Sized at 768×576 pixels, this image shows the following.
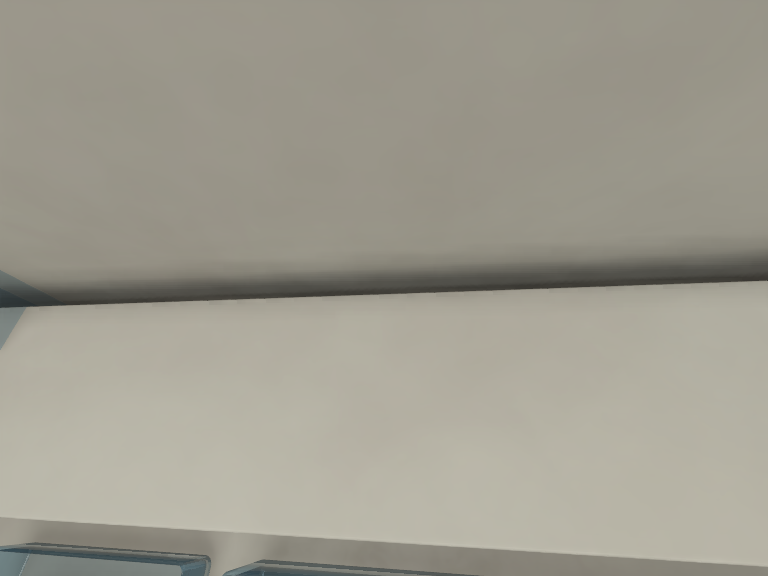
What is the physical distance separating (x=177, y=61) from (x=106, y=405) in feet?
0.911

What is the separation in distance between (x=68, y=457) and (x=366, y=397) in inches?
9.46

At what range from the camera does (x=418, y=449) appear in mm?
248

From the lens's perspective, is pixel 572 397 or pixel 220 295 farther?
pixel 220 295

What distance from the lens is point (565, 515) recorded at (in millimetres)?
218

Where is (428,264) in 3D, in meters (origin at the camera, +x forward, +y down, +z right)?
(0.309, -0.020, 0.039)

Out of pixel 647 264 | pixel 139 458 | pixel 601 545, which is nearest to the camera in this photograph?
pixel 601 545

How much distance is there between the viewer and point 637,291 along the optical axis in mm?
283

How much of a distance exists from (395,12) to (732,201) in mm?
245

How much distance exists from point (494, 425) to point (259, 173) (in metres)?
0.231

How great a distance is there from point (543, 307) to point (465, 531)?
0.170 metres

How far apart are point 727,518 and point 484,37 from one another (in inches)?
11.52

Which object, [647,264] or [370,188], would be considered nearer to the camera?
[370,188]

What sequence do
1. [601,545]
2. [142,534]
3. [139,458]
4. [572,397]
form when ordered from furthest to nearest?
1. [142,534]
2. [139,458]
3. [572,397]
4. [601,545]

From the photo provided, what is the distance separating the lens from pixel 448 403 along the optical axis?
261 mm

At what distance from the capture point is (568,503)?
221 millimetres

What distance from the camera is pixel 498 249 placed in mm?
287

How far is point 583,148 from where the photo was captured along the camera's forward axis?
0.664ft

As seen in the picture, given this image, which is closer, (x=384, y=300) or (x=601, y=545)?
(x=601, y=545)

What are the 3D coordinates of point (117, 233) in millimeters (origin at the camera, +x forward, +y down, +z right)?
(289, -44, -215)

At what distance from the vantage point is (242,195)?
0.246 metres

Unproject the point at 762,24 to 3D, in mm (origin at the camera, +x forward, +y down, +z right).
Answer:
(148, -109, 157)

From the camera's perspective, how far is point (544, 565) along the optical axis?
16.31 inches
